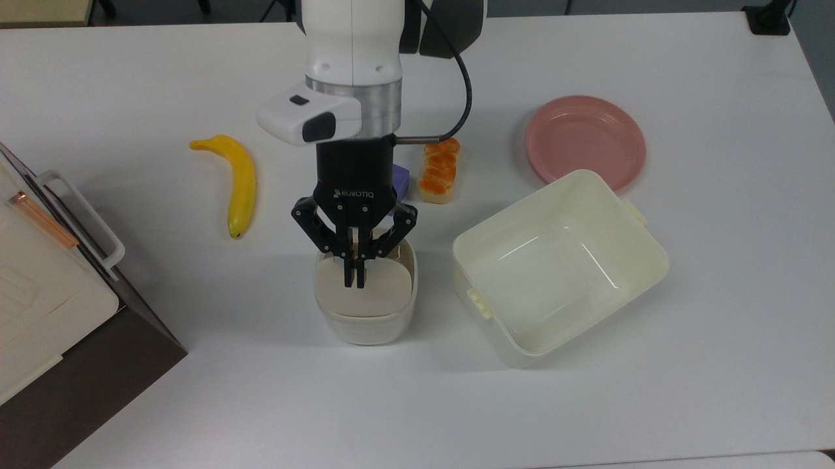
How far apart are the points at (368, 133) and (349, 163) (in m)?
0.036
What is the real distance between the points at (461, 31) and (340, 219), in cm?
21.8
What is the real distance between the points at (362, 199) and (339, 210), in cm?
2.5
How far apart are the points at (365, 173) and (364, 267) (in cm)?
12.2
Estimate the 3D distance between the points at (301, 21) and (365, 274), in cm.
26.2
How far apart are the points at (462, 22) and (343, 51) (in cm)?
13.6
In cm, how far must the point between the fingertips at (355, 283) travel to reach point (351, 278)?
0.8
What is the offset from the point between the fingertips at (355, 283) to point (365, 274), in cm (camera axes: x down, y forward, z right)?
-1.1, -1.4, 1.3
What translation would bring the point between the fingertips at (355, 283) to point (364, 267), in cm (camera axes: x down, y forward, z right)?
-1.9, -1.9, 1.2
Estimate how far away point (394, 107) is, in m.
0.524
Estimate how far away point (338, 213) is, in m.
0.579
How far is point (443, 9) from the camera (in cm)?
54.7
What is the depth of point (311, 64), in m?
0.508
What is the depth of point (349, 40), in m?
0.479
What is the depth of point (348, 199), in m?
0.581
